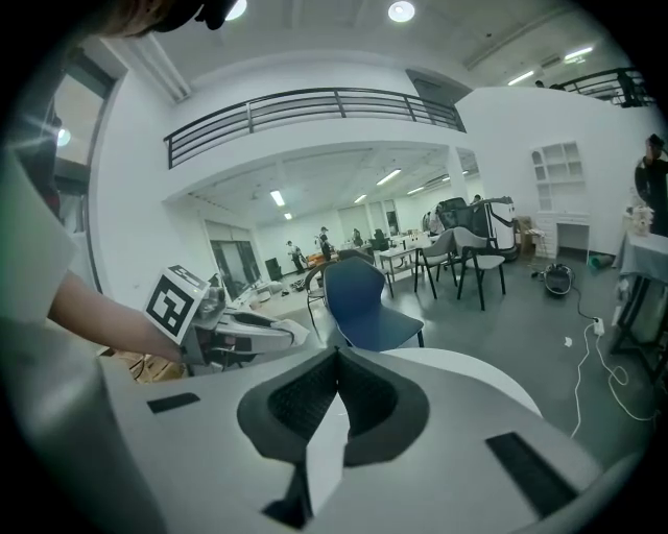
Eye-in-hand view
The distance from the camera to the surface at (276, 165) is 2.62 m.
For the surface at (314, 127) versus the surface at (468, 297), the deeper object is the surface at (314, 127).
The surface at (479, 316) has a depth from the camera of 1.25 m.
